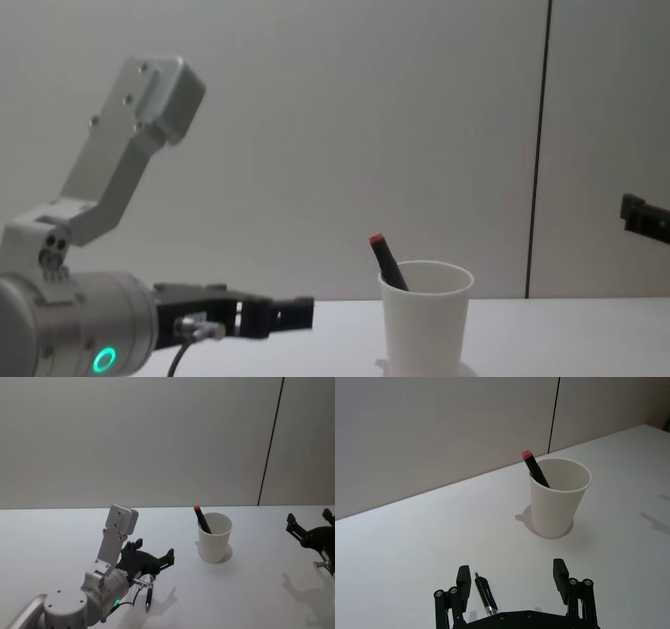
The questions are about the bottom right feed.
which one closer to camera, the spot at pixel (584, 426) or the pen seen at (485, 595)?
the pen seen at (485, 595)

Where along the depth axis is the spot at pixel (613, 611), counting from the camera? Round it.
approximately 0.26 m

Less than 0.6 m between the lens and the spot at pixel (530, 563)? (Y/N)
Y

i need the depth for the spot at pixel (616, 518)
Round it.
approximately 0.38 m

